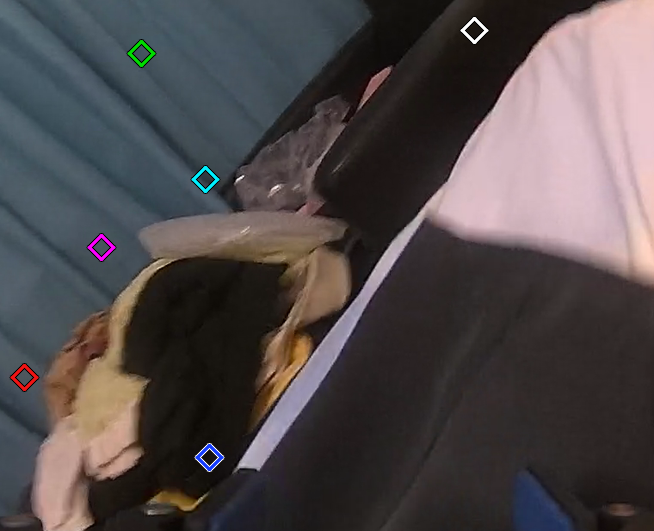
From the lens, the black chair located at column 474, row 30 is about 77cm away.
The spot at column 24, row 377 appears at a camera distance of 125cm.
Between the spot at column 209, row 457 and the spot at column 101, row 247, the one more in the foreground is the spot at column 209, row 457.
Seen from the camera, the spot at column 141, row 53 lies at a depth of 132cm.
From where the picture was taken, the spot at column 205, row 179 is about 140cm away.
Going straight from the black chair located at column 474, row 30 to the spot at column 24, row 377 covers 110cm.
